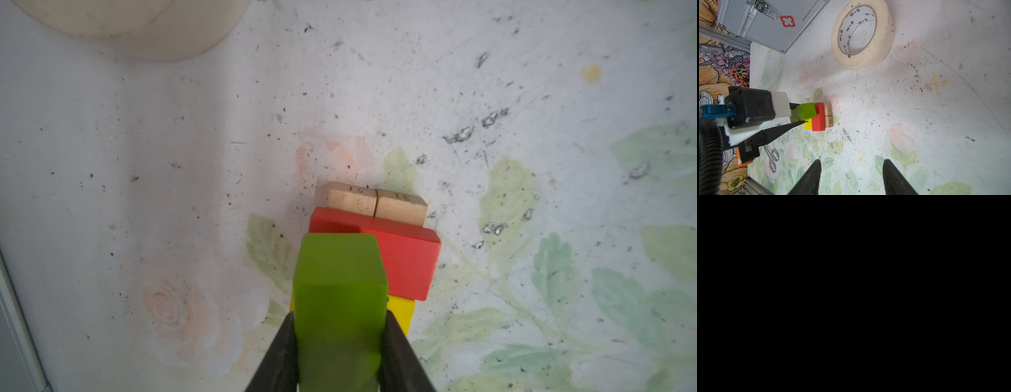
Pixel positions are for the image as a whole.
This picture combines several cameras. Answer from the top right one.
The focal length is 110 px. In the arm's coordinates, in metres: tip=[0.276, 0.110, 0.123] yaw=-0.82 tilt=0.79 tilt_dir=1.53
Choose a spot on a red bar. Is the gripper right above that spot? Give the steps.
Red bar: pixel (818, 121)
Where the gripper would land: (889, 138)
Offset right in the picture ≈ -0.146 m
Offset up in the picture ≈ 0.021 m
Picture right, in the arm's axes = (cos(yaw), sin(yaw)) = (cos(-0.82), sin(-0.82)) = (0.682, -0.731)
Picture up, in the arm's axes = (-sin(yaw), cos(yaw)) = (0.731, 0.682)
Move = offset right × picture right + offset up × picture up = -0.146 × (0.682, -0.731) + 0.021 × (0.731, 0.682) = (-0.084, 0.121) m
New position = tip + move = (0.276, 0.110) + (-0.084, 0.121) = (0.192, 0.231) m
Length of the move = √((-0.084)² + 0.121²) = 0.147 m
Lined up (within 0.02 m)? 0.147 ≥ 0.02, so no
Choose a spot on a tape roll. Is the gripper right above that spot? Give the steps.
Tape roll: pixel (862, 33)
Where the gripper would land: (889, 138)
Offset right in the picture ≈ -0.049 m
Offset up in the picture ≈ 0.192 m
Picture right, in the arm's axes = (cos(yaw), sin(yaw)) = (cos(-0.82), sin(-0.82)) = (0.682, -0.731)
Picture up, in the arm's axes = (-sin(yaw), cos(yaw)) = (0.731, 0.682)
Move = offset right × picture right + offset up × picture up = -0.049 × (0.682, -0.731) + 0.192 × (0.731, 0.682) = (0.107, 0.167) m
New position = tip + move = (0.276, 0.110) + (0.107, 0.167) = (0.383, 0.277) m
Length of the move = √(0.107² + 0.167²) = 0.198 m
Lined up (within 0.02 m)? 0.198 ≥ 0.02, so no
